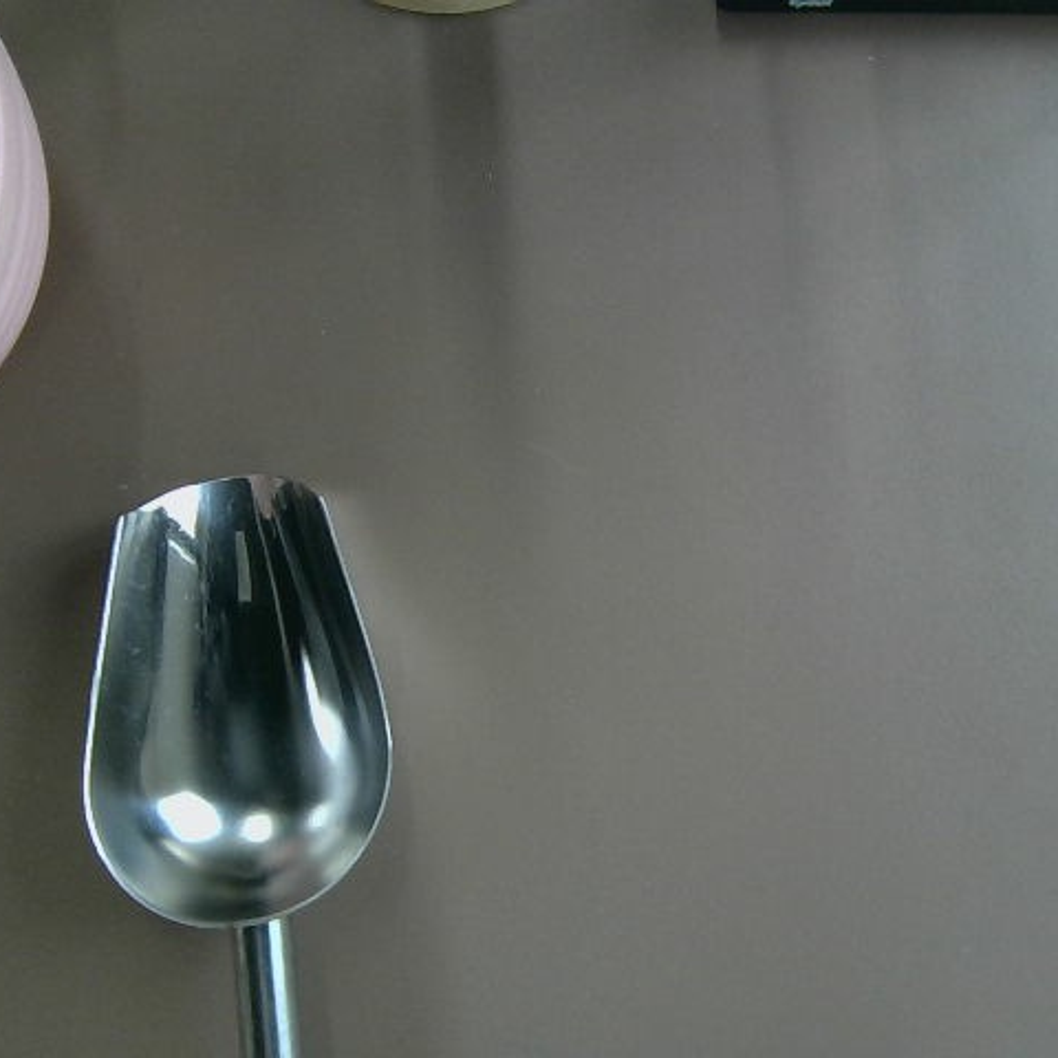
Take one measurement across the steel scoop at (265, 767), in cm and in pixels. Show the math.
Physical size ≈ 9.7 cm
Edges: (84, 767), (391, 767)
Size in the image = 391 − 84 = 307 px
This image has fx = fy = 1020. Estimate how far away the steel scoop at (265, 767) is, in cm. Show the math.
Distance = focal length × physical size ÷ size in the image = 1020 × 9.7 ÷ 307 = 32.2 cm
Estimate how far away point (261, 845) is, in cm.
33.5
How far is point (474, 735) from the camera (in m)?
0.37
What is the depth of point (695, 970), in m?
0.37
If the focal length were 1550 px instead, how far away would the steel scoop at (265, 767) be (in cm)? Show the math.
Distance = focal length × physical size ÷ size in the image = 1550 × 9.7 ÷ 307 = 49.0 cm
